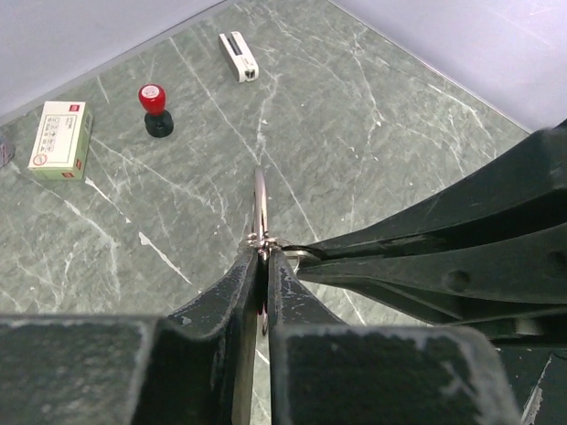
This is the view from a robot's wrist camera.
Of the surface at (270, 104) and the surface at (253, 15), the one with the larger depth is the surface at (253, 15).
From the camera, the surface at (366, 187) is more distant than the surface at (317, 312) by 462 mm.
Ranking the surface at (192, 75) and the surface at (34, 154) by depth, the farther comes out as the surface at (192, 75).
